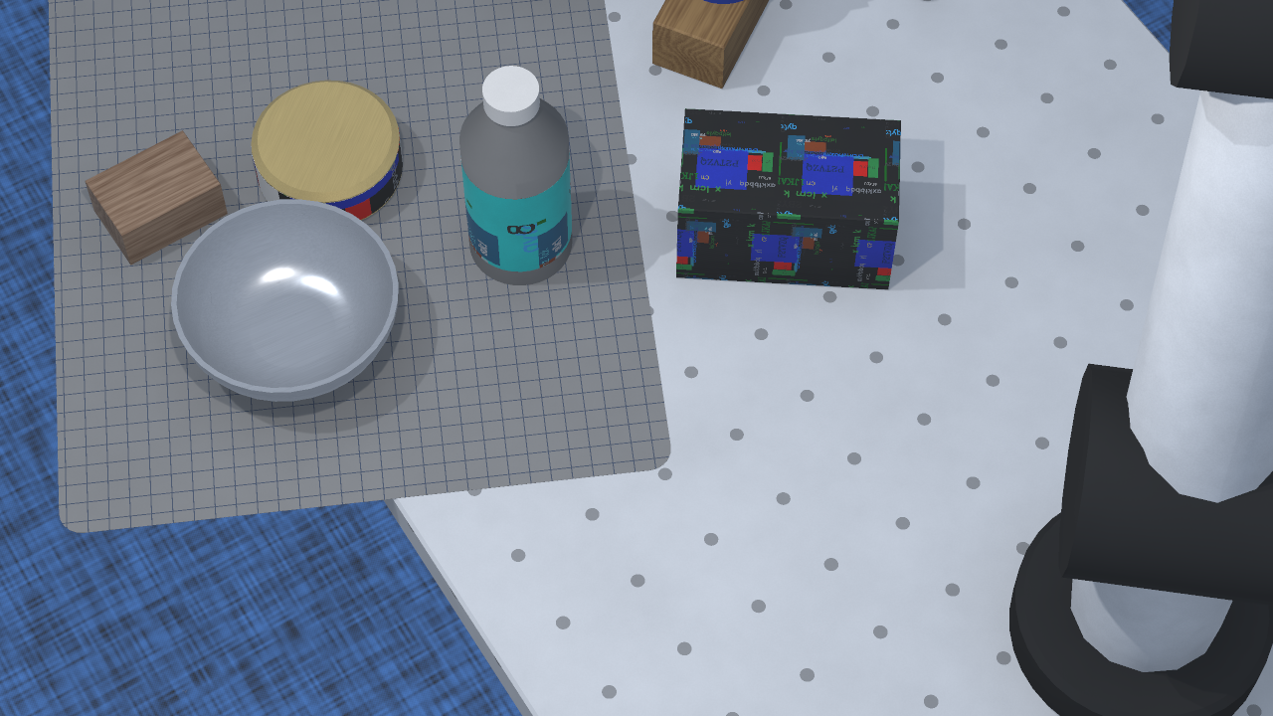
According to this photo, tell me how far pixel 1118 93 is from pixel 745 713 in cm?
45.8

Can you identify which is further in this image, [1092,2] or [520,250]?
[1092,2]

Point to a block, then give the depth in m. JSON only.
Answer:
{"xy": [156, 197], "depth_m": 1.535}

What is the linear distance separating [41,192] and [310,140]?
1063 mm

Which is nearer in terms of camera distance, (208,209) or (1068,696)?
(1068,696)

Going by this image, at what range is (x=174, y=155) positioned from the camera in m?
1.55

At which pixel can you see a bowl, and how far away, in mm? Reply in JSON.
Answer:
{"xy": [285, 299], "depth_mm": 1534}

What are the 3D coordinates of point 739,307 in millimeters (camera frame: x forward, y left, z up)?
(1536, -58, 28)

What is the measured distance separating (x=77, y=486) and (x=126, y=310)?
0.372 feet

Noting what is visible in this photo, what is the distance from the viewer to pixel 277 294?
153.5 cm

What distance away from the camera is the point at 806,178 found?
1494 mm

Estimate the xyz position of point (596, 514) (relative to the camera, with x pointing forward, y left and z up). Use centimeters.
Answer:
(147.1, 2.2, -8.5)

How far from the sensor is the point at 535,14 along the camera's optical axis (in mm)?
1640

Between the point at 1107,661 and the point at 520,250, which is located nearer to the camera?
the point at 1107,661

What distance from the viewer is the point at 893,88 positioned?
1613mm

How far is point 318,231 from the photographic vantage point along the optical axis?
1532 mm

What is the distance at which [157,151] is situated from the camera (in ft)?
5.09

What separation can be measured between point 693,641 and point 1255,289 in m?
0.41

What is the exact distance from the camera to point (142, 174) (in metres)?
1.54
